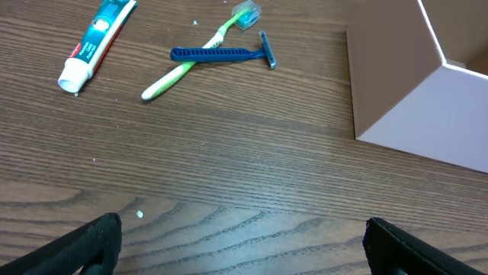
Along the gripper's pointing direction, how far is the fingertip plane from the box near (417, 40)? 5.6 in
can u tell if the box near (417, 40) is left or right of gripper right
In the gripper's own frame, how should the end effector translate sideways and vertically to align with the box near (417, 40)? right 5.5 in and up 2.2 in
